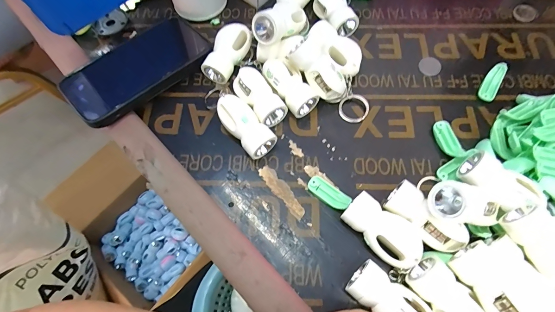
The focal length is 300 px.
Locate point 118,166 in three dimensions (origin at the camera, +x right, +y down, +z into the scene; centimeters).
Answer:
(-46.8, 3.2, 88.5)

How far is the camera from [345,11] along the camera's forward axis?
1.076ft

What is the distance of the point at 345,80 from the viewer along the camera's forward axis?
306mm

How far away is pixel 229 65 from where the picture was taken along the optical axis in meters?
0.313

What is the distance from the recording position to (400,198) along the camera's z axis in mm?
247

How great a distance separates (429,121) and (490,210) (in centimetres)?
10.3

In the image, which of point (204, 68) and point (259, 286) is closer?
point (259, 286)

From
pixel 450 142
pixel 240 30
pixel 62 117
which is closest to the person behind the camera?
pixel 450 142

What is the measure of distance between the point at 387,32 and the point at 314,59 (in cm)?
12.6

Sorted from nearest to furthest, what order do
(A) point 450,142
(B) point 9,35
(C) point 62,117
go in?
(A) point 450,142 < (B) point 9,35 < (C) point 62,117

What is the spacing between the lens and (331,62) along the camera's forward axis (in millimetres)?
289

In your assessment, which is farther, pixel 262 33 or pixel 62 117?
pixel 62 117

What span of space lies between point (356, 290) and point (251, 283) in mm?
79

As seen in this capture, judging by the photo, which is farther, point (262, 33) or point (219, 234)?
point (262, 33)

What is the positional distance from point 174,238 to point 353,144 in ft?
2.321

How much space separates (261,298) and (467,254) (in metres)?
0.161

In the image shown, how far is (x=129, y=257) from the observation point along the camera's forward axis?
0.840 meters

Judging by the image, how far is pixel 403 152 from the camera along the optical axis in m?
0.290

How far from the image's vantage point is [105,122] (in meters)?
0.291

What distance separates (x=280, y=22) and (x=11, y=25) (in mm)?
757

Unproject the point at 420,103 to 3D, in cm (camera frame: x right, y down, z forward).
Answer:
(14.7, -5.4, 30.9)

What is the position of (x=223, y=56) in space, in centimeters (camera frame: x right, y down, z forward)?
(-5.5, -10.3, 31.1)

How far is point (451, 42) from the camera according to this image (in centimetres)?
33.8
